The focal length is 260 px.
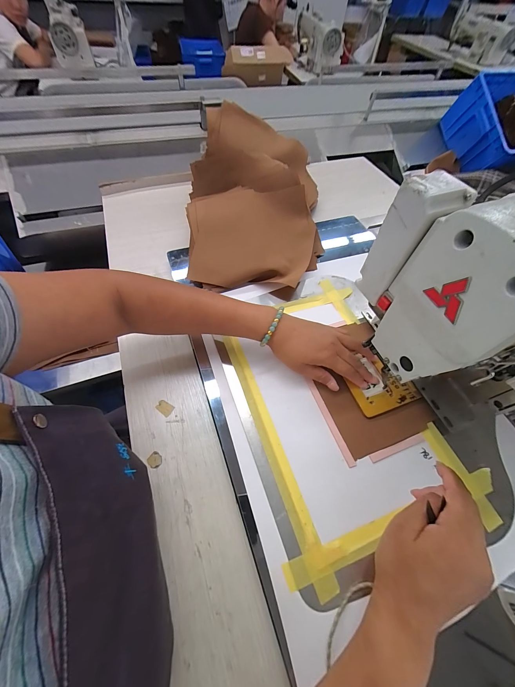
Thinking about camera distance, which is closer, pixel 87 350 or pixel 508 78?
pixel 87 350

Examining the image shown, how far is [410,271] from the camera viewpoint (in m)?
0.24

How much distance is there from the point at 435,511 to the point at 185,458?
28.1 centimetres

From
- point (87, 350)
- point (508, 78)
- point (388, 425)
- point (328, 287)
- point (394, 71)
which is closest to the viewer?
point (388, 425)

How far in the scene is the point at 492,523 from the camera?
0.30 metres

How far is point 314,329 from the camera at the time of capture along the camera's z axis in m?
0.37

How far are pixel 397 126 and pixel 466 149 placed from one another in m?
0.32

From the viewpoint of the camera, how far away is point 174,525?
303mm

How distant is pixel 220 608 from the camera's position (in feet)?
0.87

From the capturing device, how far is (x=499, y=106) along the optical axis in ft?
3.46

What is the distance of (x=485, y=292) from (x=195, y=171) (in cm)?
55.1

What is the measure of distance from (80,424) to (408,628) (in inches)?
12.87

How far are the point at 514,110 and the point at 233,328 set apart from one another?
157.2 cm

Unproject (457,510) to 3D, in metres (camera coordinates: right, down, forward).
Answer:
(0.177, 0.148, 0.226)

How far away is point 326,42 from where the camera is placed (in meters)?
1.59

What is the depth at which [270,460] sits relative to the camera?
327 millimetres

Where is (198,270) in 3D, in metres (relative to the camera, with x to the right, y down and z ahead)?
(-0.101, -0.123, 0.434)

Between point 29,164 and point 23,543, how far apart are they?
113.9 centimetres

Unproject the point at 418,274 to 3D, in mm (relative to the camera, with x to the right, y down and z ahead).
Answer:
(146, -63, 233)

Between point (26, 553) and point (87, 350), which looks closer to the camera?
point (26, 553)

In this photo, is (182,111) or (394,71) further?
(394,71)

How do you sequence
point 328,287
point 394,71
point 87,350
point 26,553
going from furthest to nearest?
point 394,71 → point 87,350 → point 328,287 → point 26,553

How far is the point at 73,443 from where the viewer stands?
218mm
